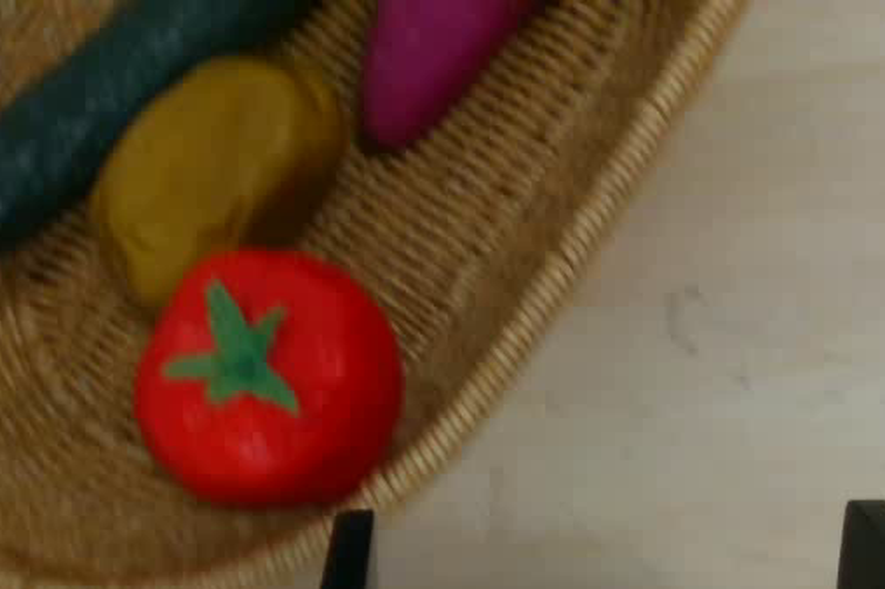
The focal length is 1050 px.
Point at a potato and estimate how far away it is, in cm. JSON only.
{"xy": [216, 166], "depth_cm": 29.9}
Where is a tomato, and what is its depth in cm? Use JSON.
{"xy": [269, 375], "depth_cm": 27.6}
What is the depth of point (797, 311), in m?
0.30
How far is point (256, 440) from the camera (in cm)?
27.7
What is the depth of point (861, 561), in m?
0.17
